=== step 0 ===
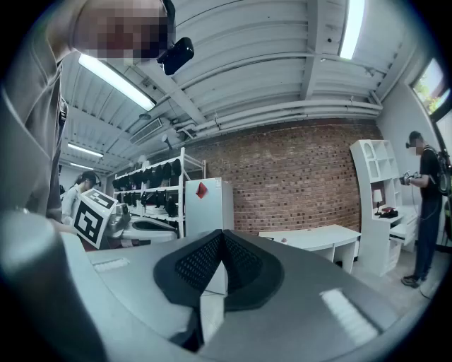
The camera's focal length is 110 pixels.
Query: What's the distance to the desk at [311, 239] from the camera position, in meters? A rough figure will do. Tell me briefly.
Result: 0.9 metres.
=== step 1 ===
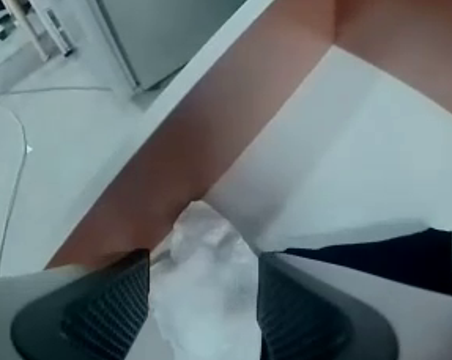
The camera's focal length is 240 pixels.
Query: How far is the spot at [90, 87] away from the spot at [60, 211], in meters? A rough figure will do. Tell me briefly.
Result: It comes to 0.4 metres.
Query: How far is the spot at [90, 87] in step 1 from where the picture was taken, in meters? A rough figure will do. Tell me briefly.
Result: That's 0.6 metres.
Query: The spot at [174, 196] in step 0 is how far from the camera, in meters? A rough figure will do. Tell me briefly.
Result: About 1.4 metres from the camera.
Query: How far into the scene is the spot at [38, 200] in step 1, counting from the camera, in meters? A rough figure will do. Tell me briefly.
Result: Somewhere near 0.5 metres.
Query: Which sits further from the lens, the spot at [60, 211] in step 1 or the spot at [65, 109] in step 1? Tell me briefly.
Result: I'd go with the spot at [65, 109] in step 1.
